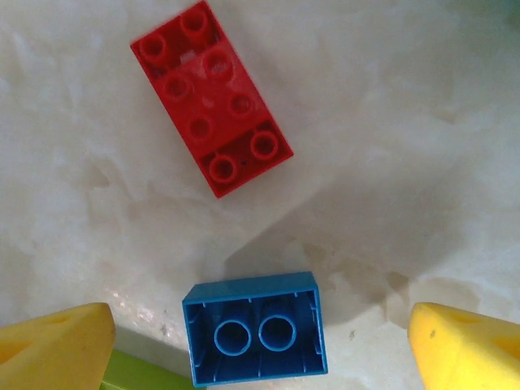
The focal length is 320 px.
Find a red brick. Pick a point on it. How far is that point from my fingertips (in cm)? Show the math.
Where the fingertips would meet: pixel (262, 319), depth ≈ 9.3 cm
Red brick: pixel (211, 106), depth ≈ 11.0 cm
Ahead = object depth - fingertip depth = 11.0 - 9.3 = 1.7 cm
Right of the fingertips ≈ -1.7 cm
Down from the fingertips ≈ -6.7 cm
Total distance = sqrt(ahead^2 + right^2 + down^2) = sqrt(1.7^2 + (-1.7)^2 + (-6.7)^2) = 7.1 cm
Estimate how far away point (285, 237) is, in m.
0.132
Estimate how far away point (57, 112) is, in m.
0.134
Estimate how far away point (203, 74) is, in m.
0.110
